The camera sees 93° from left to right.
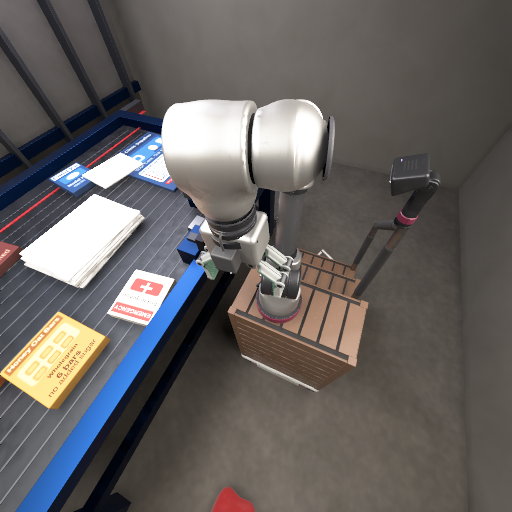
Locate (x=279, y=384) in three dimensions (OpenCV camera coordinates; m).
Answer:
(0.152, 0.831, 1.574)

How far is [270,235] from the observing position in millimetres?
2230

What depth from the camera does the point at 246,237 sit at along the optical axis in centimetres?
29.9

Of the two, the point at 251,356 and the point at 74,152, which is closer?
the point at 251,356

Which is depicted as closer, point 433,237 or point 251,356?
point 251,356

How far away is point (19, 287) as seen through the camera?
1.128 m

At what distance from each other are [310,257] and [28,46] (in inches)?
95.66

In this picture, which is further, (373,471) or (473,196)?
(473,196)

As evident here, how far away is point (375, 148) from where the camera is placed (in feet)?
8.500

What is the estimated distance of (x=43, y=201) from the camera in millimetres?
1470

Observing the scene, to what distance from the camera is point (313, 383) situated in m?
1.323

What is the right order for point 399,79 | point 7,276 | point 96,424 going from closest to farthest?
1. point 96,424
2. point 7,276
3. point 399,79

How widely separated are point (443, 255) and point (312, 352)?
1879 millimetres

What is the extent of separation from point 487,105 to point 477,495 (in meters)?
2.652

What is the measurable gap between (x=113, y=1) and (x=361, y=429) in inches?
172.81

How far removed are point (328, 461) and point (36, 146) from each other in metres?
2.918

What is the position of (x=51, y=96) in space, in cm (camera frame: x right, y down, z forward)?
(-158.8, -123.9, 189.1)

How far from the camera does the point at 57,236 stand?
3.949ft

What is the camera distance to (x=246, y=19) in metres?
2.203

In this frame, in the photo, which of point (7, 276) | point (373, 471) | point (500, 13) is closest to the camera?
point (7, 276)

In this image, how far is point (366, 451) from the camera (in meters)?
1.370

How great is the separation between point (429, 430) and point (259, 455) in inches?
39.21

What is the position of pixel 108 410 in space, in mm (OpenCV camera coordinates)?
(-473, 496, 781)
